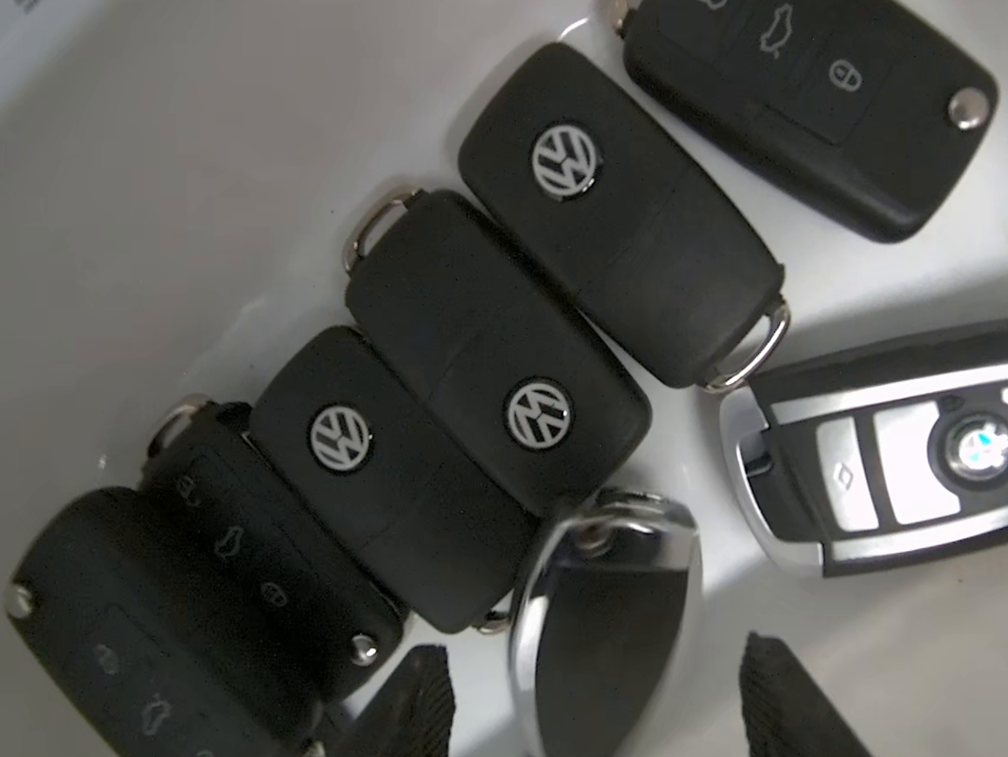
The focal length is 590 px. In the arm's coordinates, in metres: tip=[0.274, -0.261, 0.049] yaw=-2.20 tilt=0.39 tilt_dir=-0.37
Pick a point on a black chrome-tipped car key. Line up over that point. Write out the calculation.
Black chrome-tipped car key: at (580, 174)
Where the gripper would land: (598, 596)
Error right in the picture ≈ -0.003 m
Error up in the picture ≈ 0.076 m
Picture right, in the arm's axes = (cos(yaw), sin(yaw)) = (cos(-2.20), sin(-2.20)) = (-0.589, -0.808)
Picture up, in the arm's axes = (-sin(yaw), cos(yaw)) = (0.808, -0.589)
Move = error right × picture right + error up × picture up = -0.003 × (-0.589, -0.808) + 0.076 × (0.808, -0.589) = (0.063, -0.042) m
New position = tip + move = (0.274, -0.261) + (0.063, -0.042) = (0.337, -0.303) m
Distance to move = √(0.063² + (-0.042)²) = 0.076 m
Lined up already (within 0.02 m)? 0.076 ≥ 0.02, so no
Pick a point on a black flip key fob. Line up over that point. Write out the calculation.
Black flip key fob: at (475, 334)
Where the gripper would land: (598, 596)
Error right in the picture ≈ -0.023 m
Error up in the picture ≈ 0.048 m
Picture right, in the arm's axes = (cos(yaw), sin(yaw)) = (cos(-2.20), sin(-2.20)) = (-0.589, -0.808)
Picture up, in the arm's axes = (-sin(yaw), cos(yaw)) = (0.808, -0.589)
Move = error right × picture right + error up × picture up = -0.023 × (-0.589, -0.808) + 0.048 × (0.808, -0.589) = (0.052, -0.010) m
New position = tip + move = (0.274, -0.261) + (0.052, -0.010) = (0.326, -0.271) m
Distance to move = √(0.052² + (-0.010)²) = 0.053 m
Lined up already (within 0.02 m)? 0.053 ≥ 0.02, so no
